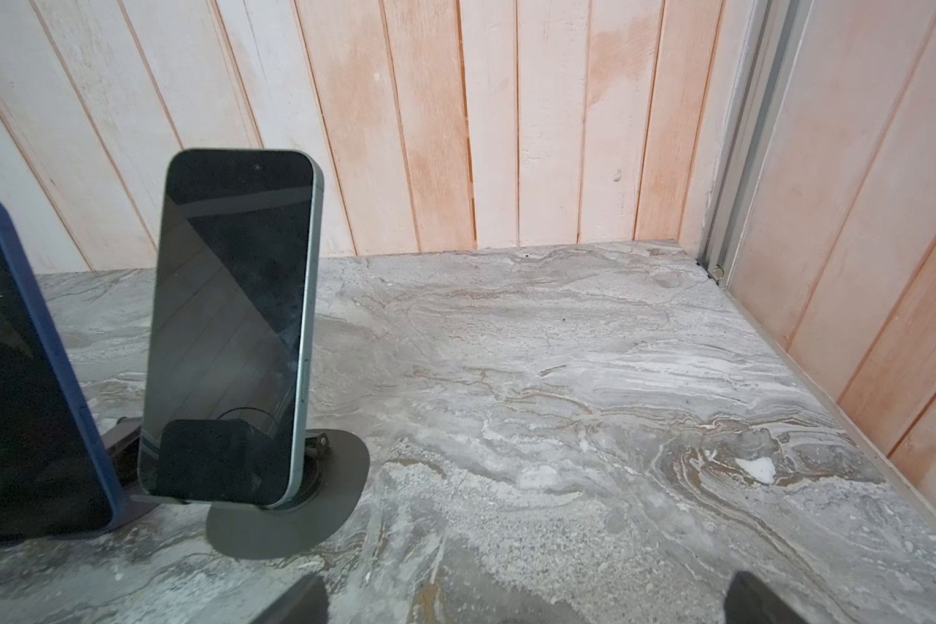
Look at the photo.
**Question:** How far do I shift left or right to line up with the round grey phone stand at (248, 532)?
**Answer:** left by 14 centimetres

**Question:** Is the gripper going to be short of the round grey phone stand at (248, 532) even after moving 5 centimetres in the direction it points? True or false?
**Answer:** true

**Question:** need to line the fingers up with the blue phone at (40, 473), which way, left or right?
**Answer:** left

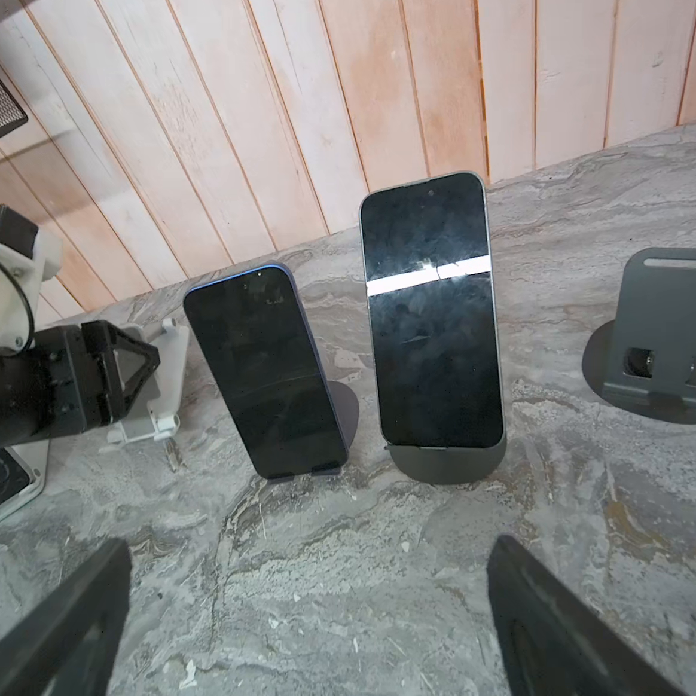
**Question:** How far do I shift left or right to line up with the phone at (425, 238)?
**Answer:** right by 7 centimetres

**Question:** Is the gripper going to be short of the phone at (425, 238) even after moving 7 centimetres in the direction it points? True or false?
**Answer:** true

